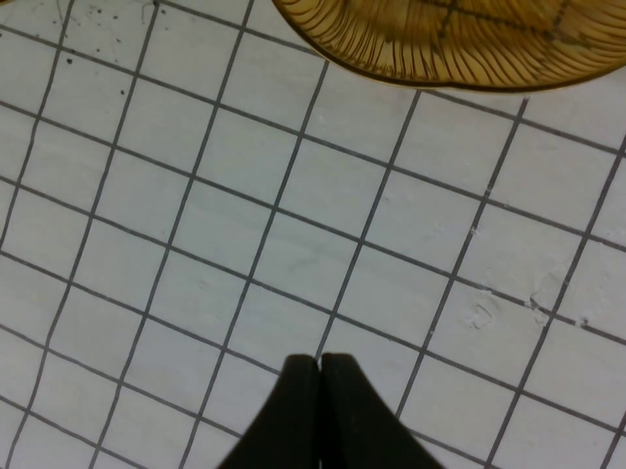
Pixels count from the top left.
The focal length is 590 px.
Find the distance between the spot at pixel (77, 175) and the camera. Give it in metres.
0.326 metres

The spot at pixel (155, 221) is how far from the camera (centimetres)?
31.9 centimetres

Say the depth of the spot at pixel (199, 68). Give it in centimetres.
31.0 centimetres

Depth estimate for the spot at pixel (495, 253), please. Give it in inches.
11.3 inches

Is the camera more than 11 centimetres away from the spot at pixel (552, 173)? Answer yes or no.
yes

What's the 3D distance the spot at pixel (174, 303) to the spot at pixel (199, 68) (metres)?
0.125 metres

